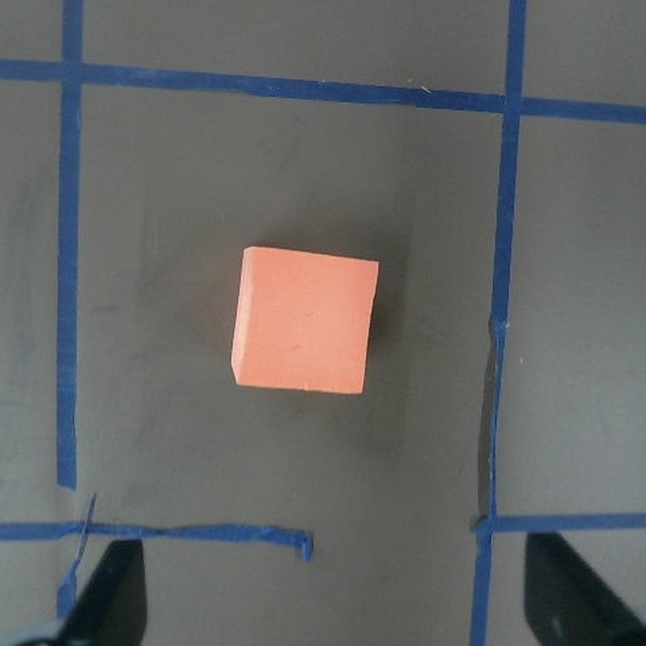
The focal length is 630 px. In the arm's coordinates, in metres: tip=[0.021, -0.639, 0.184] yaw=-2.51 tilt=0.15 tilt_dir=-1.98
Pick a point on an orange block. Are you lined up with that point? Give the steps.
Orange block: pixel (303, 312)
Going straight down, the gripper lands at: (266, 420)
Gap right in the image ~ 0.011 m
Gap up in the image ~ 0.060 m
Image right, in the arm's axes = (cos(yaw), sin(yaw)) = (cos(-2.51), sin(-2.51)) = (-0.807, -0.590)
Image up, in the arm's axes = (-sin(yaw), cos(yaw)) = (0.590, -0.807)
Move = gap right * image right + gap up * image up = 0.011 * (-0.807, -0.590) + 0.060 * (0.590, -0.807) = (0.027, -0.055) m
Target = tip + move = (0.021, -0.639) + (0.027, -0.055) = (0.048, -0.694) m
Distance to move = sqrt(0.027**2 + (-0.055)**2) = 0.061 m
Lined up (within 0.02 m)? 0.061 >= 0.02, so no
